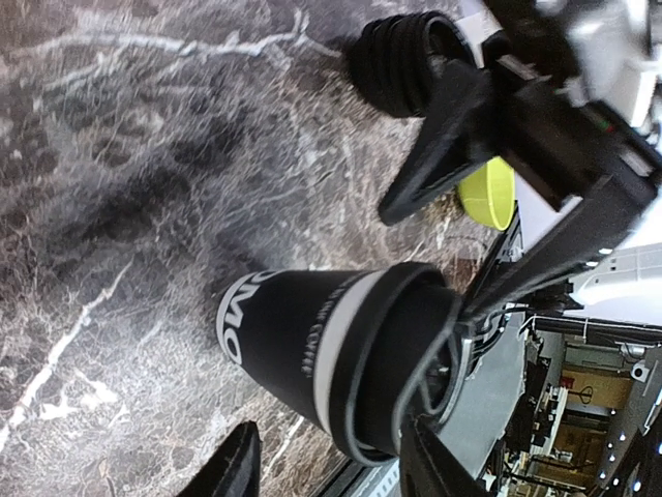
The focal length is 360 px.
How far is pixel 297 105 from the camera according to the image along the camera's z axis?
0.23 meters

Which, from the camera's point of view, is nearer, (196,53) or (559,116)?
(559,116)

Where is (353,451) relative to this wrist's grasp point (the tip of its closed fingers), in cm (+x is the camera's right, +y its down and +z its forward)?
(0.9, 1.8, 2.1)

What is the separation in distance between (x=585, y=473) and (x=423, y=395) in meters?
6.18

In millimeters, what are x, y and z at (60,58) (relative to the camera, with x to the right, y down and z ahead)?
(-126, -92, 121)

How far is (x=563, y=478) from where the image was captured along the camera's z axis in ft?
12.27

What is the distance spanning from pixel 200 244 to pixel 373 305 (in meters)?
0.11

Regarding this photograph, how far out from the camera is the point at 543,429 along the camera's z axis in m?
2.91

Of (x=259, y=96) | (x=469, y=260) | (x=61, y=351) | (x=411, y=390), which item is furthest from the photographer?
(x=469, y=260)

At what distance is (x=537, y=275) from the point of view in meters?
0.11

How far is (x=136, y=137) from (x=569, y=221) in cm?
19.3

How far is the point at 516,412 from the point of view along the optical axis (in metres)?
2.89

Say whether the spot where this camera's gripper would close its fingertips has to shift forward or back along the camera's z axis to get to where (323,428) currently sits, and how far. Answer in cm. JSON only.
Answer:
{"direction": "forward", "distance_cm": 3.2}

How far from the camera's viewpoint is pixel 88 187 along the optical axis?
14.1 centimetres

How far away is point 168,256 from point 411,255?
0.23 meters

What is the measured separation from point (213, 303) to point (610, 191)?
0.644 ft

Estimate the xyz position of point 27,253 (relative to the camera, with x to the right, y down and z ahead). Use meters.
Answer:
(-0.132, 0.001, 0.121)

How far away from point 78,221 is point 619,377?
6.54m

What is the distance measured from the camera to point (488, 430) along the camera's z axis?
61.7cm

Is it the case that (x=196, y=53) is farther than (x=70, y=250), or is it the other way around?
(x=196, y=53)

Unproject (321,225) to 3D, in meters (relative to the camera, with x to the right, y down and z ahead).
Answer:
(-0.001, -0.017, 0.250)

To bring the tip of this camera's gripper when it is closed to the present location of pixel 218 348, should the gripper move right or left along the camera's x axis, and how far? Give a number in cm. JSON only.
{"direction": "left", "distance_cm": 6.3}

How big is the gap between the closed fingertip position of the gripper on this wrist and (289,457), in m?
0.18

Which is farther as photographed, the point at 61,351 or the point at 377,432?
the point at 61,351

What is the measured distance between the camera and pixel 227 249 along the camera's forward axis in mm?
198

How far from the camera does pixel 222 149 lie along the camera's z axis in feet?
0.63

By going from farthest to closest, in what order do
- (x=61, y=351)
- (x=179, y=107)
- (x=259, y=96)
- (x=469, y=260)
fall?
(x=469, y=260) > (x=259, y=96) > (x=179, y=107) > (x=61, y=351)
